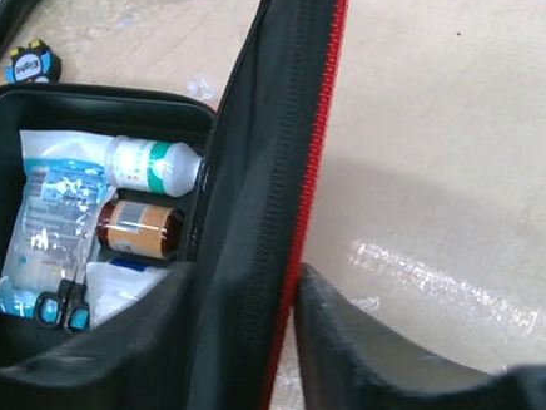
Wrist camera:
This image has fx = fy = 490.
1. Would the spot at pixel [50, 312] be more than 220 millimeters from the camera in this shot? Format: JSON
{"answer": true}
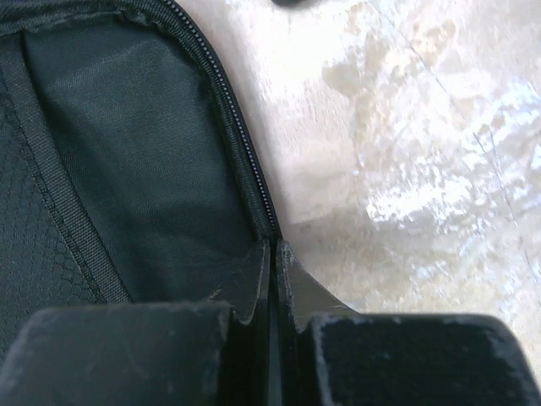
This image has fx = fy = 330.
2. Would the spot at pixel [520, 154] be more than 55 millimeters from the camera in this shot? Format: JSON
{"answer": true}
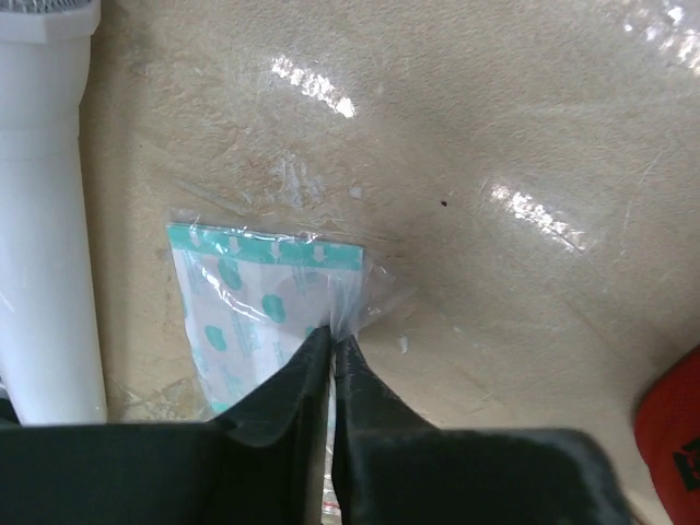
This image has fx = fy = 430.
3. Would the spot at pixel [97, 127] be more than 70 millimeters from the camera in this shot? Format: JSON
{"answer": true}
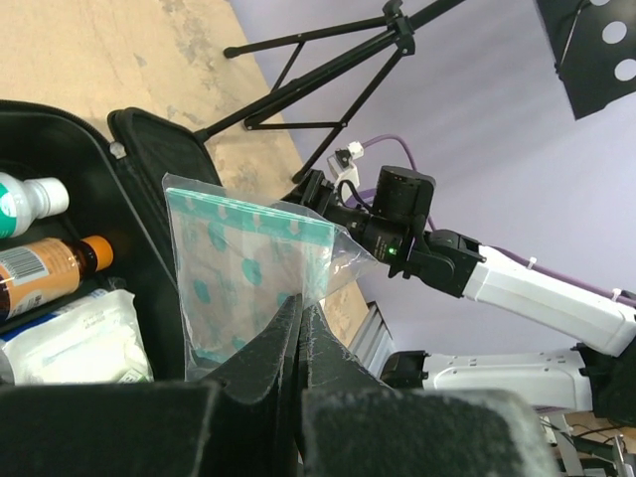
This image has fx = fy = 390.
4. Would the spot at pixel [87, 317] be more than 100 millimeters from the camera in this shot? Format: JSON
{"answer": true}
